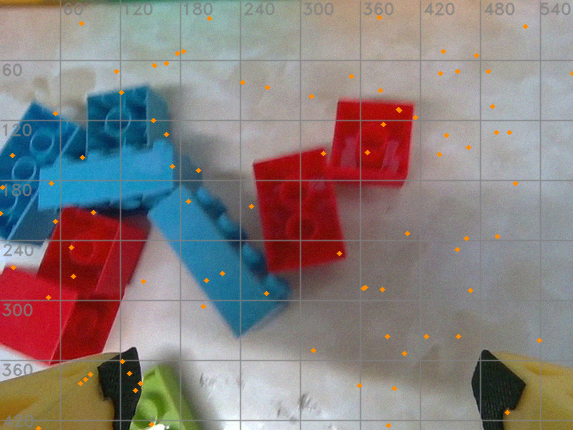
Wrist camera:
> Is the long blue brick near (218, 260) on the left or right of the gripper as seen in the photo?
left
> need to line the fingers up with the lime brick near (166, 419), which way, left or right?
left
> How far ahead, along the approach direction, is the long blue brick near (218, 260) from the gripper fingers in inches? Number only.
2
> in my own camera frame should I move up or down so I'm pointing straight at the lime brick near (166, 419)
down
